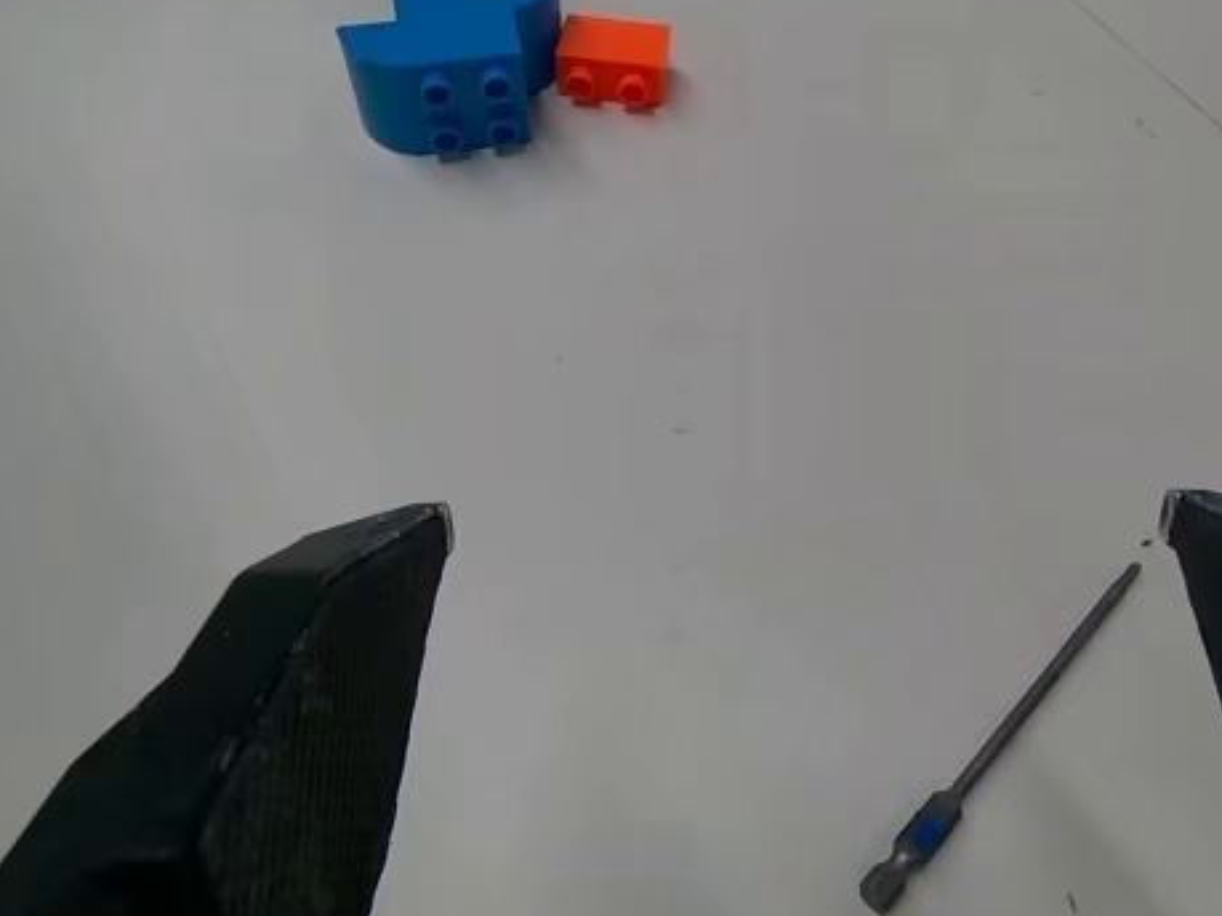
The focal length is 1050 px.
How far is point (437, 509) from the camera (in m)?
0.102
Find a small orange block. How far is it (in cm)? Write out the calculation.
Position in the image: (608, 57)
Opposite edges: (556, 58), (665, 65)
Size in the image = √((665 - 556)² + (65 - 58)²) = 109 px
True size ≈ 3.1 cm
Distance = focal length · true size / size in the image = 1050 · 3.1 / 109 = 29.9 cm
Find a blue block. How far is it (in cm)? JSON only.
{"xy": [448, 75], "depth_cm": 26.8}
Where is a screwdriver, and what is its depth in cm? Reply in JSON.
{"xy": [935, 821], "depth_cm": 19.8}
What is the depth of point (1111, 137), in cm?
31.5
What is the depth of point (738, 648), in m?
0.219
